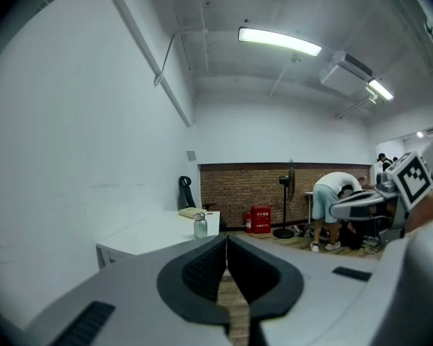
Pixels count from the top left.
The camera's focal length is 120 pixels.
**At what distance from the camera does the cup @ column 201, row 224 appear, in meters?**
approx. 0.61 meters

**In terms of distance to the camera, which is greater: point column 320, row 223 or point column 308, row 141?**
point column 308, row 141

**Estimate the camera's range to point column 284, row 128. Answer in meters.**
approx. 2.40 meters

**Point column 327, row 98 is less than 1.1 meters from camera, true? (yes/no)**
no

